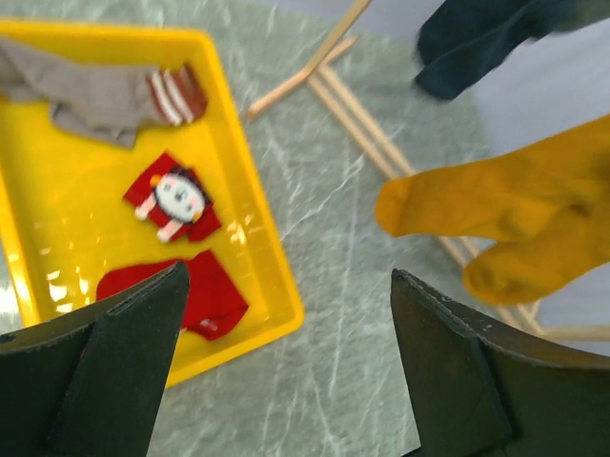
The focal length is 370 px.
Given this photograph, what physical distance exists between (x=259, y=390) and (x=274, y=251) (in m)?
0.165

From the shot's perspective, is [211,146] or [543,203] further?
[211,146]

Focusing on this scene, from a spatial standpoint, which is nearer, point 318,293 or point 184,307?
point 184,307

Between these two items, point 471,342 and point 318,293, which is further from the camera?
point 318,293

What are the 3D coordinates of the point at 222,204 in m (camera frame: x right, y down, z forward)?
(-0.101, -0.034, 0.468)

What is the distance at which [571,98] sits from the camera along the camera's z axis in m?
0.691

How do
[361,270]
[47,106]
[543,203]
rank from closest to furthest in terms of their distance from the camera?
[543,203] → [47,106] → [361,270]

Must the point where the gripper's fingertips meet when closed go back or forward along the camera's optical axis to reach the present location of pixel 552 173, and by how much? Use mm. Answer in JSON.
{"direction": "forward", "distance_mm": 163}

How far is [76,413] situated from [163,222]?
34.9 cm

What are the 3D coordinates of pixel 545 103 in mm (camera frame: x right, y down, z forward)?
(479, -253, 730)

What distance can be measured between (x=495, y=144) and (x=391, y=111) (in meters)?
0.304

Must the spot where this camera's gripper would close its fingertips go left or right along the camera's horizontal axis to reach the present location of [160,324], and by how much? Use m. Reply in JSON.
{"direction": "left", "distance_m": 0.041}

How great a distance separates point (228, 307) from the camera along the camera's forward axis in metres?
0.419

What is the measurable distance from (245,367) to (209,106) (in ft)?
1.057

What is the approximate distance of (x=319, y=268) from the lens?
51.7 cm

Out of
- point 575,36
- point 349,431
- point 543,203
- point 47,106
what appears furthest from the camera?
point 575,36

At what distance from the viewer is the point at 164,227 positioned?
407mm

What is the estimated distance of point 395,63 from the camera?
28.27 inches

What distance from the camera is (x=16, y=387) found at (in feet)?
0.203

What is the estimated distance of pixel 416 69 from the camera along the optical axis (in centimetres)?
74.6

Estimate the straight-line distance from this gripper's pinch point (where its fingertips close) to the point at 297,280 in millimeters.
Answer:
349

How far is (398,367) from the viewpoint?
21.22 inches

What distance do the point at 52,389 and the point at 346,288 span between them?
47.4 centimetres

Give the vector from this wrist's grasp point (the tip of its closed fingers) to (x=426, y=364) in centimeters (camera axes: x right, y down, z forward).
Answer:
(4.1, 2.0, -4.3)

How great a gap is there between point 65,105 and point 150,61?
4.44 inches

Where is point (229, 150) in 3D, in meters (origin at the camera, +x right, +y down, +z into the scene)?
(-0.090, -0.097, 0.453)

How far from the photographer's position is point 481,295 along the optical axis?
0.429 m
